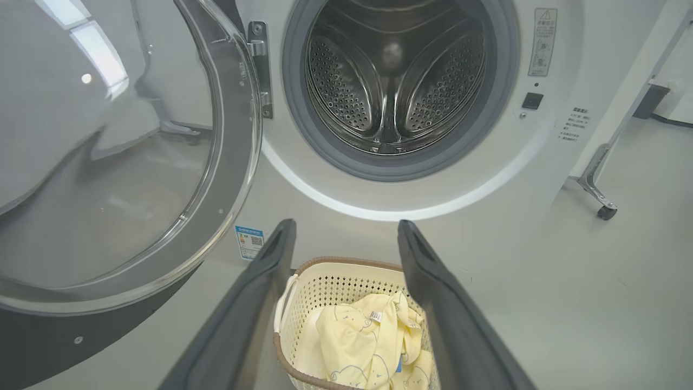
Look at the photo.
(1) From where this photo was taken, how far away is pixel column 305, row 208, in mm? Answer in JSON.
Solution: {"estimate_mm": 512}
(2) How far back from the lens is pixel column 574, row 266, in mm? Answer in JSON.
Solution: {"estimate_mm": 740}
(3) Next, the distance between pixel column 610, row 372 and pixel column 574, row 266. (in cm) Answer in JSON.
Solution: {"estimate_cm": 30.9}
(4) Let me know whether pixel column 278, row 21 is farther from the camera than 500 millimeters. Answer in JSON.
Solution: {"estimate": false}
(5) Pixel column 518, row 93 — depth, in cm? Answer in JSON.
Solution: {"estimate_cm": 35.8}
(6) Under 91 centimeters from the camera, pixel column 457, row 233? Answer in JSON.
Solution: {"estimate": true}
